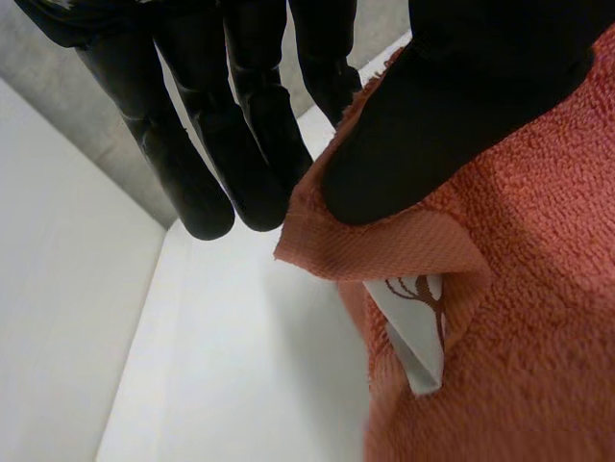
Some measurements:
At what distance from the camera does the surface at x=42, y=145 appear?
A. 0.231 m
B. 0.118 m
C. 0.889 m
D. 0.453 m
D

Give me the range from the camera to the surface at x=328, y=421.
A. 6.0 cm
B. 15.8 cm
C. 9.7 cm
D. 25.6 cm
B

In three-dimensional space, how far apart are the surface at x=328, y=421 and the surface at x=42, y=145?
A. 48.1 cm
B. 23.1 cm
A

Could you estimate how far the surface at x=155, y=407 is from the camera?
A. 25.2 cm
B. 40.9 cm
A

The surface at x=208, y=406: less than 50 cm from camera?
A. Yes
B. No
A

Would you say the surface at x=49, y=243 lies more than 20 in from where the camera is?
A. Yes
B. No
B

